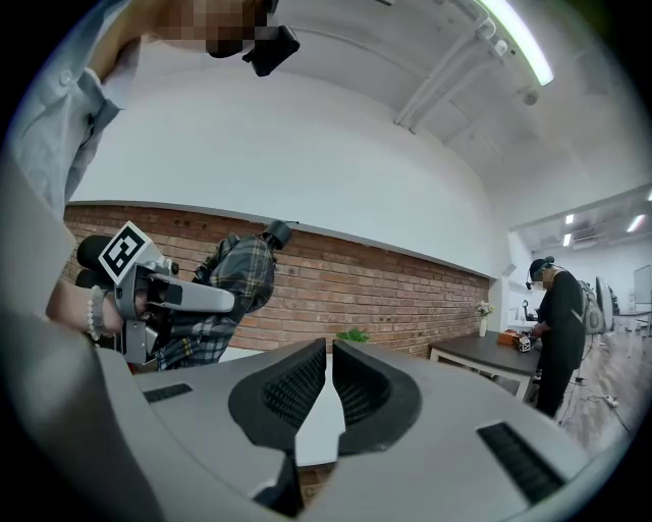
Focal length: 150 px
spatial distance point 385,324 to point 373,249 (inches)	20.9
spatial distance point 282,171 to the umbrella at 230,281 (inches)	32.9
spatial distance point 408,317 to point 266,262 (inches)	46.3
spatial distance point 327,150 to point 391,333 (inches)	52.9
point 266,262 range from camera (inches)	7.5
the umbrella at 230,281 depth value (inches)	6.5
